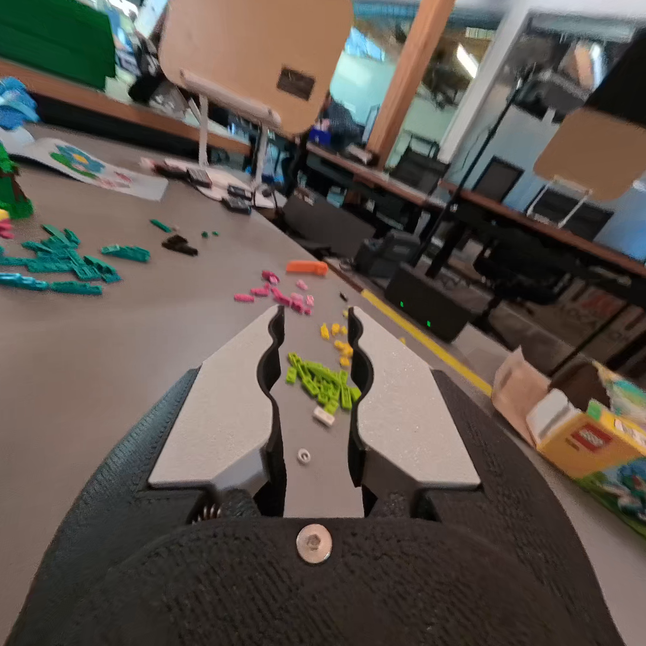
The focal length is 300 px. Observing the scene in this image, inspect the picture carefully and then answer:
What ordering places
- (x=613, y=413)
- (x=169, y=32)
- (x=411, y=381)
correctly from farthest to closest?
(x=169, y=32) → (x=613, y=413) → (x=411, y=381)

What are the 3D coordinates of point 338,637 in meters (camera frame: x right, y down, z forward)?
(0.002, 0.043, 0.039)

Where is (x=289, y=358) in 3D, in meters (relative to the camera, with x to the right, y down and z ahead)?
(-0.031, 0.035, 0.273)

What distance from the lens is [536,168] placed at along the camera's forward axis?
4.192 feet

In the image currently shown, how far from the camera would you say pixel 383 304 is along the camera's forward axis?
1.515 ft

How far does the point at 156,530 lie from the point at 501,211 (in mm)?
1667

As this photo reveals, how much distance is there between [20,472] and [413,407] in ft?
0.603

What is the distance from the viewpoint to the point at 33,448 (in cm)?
14.6

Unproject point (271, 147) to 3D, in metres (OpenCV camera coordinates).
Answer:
(-0.574, -1.896, 3.368)

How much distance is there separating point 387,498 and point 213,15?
32.17 inches

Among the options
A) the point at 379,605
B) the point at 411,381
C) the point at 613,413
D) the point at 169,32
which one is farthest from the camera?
the point at 169,32

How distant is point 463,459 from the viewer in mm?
67

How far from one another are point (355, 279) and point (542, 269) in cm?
212.1

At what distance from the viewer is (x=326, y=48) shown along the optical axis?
1.814ft

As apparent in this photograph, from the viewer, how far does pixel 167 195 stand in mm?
510

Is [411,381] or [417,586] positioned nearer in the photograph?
[417,586]

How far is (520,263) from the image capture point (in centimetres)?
212.4

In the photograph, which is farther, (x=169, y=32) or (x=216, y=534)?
(x=169, y=32)

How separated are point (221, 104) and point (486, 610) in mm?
763

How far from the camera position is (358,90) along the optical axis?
432.5cm

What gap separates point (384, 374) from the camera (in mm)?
92

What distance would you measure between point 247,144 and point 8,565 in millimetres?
959
